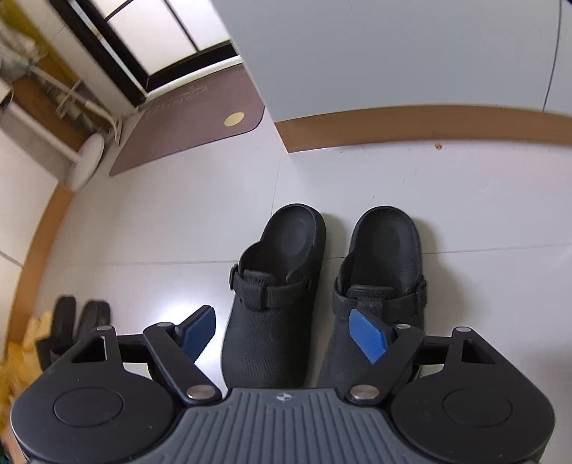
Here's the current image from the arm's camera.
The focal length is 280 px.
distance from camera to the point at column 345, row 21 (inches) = 10.6
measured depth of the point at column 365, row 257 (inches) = 13.6
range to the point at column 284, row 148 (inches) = 21.6
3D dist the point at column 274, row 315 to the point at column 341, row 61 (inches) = 13.6
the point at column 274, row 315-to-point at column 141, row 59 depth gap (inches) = 20.8
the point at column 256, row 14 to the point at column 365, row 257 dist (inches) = 13.8
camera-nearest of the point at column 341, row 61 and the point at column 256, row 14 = point at column 256, row 14
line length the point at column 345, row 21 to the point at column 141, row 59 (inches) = 37.4
